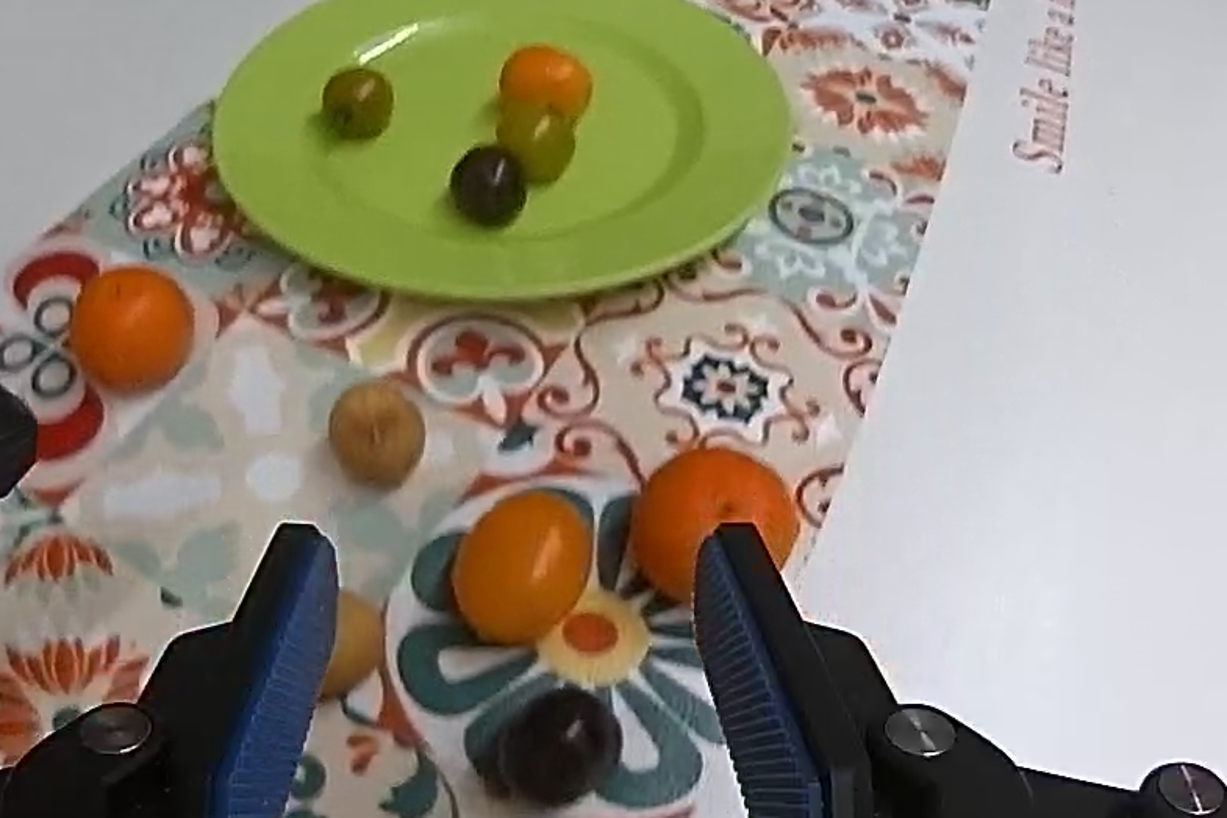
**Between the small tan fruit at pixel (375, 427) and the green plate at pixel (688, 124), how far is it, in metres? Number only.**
0.187

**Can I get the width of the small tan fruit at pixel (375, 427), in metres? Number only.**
0.028

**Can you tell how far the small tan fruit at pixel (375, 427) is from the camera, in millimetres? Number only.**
251

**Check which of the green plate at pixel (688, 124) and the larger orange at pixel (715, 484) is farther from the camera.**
green plate

